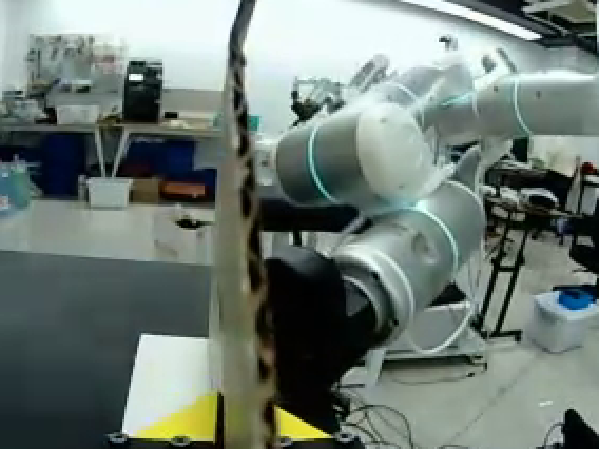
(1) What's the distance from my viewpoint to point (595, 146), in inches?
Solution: Its depth is about 198.1 in.
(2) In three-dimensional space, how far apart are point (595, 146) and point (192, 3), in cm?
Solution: Best guess: 541.6 cm.
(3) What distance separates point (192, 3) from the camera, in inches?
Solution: I'd estimate 174.7 in.
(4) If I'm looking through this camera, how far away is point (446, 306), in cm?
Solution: 182.5 cm or so.
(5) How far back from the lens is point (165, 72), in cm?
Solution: Close to 454.8 cm.
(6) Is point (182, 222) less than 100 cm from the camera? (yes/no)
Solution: no
